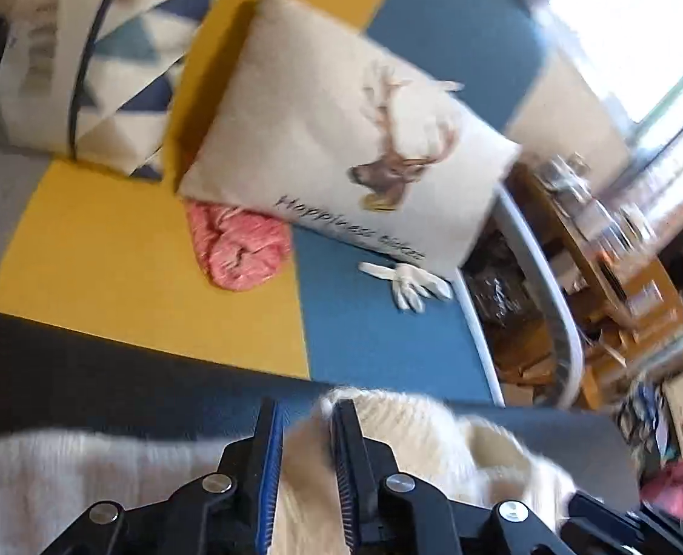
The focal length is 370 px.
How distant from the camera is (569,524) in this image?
0.430ft

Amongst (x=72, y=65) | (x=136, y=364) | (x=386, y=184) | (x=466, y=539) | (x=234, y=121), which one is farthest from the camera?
(x=386, y=184)

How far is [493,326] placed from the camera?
1082mm

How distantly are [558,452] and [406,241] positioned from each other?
397 mm

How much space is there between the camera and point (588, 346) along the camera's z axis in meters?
0.956

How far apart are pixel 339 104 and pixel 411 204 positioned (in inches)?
7.48

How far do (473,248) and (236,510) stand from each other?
126.7cm

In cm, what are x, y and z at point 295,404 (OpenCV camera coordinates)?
(-2.4, 6.8, 18.9)

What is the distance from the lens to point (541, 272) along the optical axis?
0.585 metres

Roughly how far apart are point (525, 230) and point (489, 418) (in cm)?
49.2

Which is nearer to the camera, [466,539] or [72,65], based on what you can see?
[466,539]

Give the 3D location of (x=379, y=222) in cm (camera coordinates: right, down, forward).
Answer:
(5.9, -8.3, 56.3)

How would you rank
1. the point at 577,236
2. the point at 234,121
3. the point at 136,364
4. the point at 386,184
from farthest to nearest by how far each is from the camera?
the point at 577,236 > the point at 386,184 > the point at 234,121 > the point at 136,364

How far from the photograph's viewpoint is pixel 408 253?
2.053 ft

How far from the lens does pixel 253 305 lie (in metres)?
0.436

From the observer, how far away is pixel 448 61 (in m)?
0.551

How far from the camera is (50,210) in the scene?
13.60 inches

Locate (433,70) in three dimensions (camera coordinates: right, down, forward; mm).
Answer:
(162, -354, 553)

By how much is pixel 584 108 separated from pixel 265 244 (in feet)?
3.773

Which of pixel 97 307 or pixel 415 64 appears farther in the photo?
pixel 415 64

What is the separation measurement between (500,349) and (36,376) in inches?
43.25

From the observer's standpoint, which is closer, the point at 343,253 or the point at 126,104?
the point at 126,104

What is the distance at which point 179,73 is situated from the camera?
394 millimetres
